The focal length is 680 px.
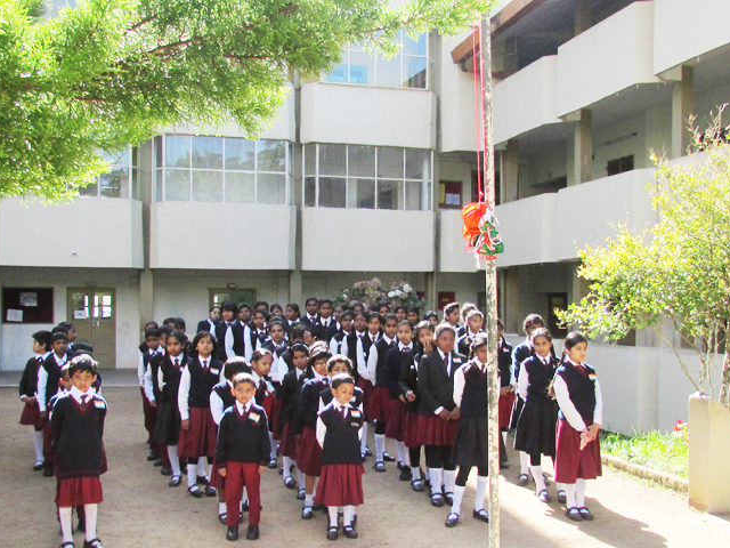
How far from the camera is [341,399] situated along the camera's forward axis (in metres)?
5.67

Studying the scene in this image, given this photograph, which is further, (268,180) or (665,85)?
(268,180)

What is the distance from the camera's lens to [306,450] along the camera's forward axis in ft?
20.3

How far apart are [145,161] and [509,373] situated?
11.5 meters

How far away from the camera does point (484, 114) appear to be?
4239 millimetres

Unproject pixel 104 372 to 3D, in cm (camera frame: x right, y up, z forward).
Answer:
(-660, -250, 1682)

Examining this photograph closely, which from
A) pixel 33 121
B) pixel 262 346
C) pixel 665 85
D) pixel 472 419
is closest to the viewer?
pixel 33 121

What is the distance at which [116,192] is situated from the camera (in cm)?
1609

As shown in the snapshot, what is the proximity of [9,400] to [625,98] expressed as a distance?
13.2 meters

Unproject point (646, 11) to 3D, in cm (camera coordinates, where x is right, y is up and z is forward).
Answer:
(471, 441, 1172)

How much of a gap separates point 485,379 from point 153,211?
38.7 ft

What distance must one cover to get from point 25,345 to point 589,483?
14.6 metres

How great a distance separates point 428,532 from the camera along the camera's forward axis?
573cm

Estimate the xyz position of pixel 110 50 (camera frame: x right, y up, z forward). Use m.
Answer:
(-1.34, 1.17, 3.50)

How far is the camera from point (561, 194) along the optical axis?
14.0m

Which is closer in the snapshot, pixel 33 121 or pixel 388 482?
pixel 33 121

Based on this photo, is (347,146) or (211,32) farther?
(347,146)

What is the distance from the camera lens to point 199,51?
4.04 m

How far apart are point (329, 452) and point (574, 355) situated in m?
2.49

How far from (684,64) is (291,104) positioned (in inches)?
355

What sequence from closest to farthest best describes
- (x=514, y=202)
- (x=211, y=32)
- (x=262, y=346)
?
(x=211, y=32), (x=262, y=346), (x=514, y=202)

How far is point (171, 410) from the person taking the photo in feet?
23.5

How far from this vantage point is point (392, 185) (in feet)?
58.0
